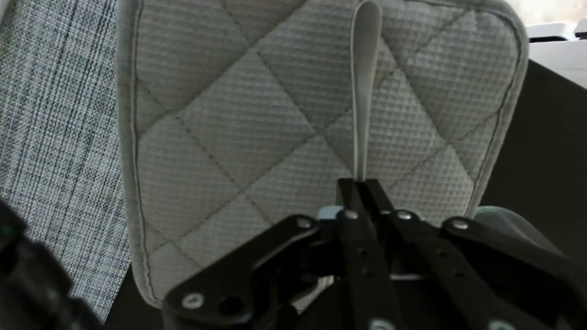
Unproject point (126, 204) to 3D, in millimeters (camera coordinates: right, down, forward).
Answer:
(-90, 21, 179)

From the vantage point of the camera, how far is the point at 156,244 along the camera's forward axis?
0.614 feet

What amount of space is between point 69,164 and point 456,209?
0.295 metres

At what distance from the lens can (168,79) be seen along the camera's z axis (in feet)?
0.514

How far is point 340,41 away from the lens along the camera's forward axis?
0.160 m

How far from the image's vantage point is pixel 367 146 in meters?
0.169

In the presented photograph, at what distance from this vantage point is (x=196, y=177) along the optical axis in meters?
0.174

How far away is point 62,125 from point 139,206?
0.148 meters

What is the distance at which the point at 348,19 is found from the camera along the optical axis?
0.158m

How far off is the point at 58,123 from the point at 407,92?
10.40 inches

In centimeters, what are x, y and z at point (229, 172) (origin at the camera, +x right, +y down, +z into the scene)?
(-3.4, 0.4, 17.4)

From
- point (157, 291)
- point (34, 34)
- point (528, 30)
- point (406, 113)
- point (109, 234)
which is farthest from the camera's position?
point (528, 30)

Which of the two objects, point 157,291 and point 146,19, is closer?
point 146,19

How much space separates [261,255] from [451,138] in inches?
5.29

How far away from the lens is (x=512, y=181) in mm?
324

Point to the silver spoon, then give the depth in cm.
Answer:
(363, 92), 16.3 cm

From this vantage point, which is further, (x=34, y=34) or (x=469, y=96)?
(x=34, y=34)

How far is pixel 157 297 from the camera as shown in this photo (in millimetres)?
200
